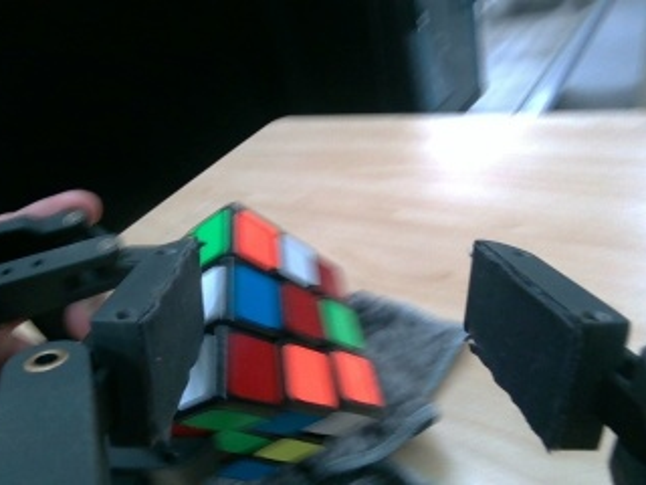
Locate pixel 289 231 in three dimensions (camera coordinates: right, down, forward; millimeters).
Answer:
(-31, -10, 405)

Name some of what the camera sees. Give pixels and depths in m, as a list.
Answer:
- cube [277, 324]: 0.122 m

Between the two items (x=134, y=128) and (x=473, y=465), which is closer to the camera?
(x=473, y=465)

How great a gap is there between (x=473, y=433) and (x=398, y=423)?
3.7cm

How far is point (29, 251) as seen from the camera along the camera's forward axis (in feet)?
0.51

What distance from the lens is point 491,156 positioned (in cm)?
40.9

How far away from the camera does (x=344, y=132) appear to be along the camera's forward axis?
0.55 metres

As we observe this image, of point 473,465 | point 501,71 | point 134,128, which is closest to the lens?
point 473,465

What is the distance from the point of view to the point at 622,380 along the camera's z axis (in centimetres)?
6.7

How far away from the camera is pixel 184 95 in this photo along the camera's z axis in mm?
1215

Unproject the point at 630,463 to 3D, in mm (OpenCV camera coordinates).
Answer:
(43, 31, 64)

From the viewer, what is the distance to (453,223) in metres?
0.35

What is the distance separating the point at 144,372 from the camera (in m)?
0.07

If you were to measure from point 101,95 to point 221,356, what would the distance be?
1.12 meters

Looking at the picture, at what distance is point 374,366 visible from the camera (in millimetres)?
257

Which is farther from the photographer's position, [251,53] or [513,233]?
[251,53]

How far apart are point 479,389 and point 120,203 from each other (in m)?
1.07

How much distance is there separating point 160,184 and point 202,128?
220mm
